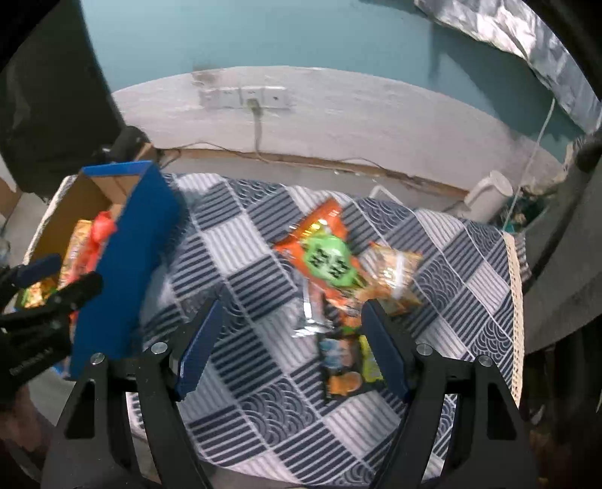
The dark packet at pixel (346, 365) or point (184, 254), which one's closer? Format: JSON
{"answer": "dark packet at pixel (346, 365)"}
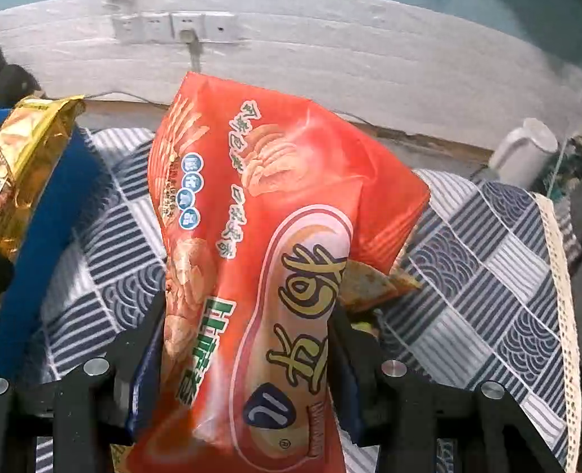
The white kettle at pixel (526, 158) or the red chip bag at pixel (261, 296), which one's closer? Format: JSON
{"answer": "red chip bag"}
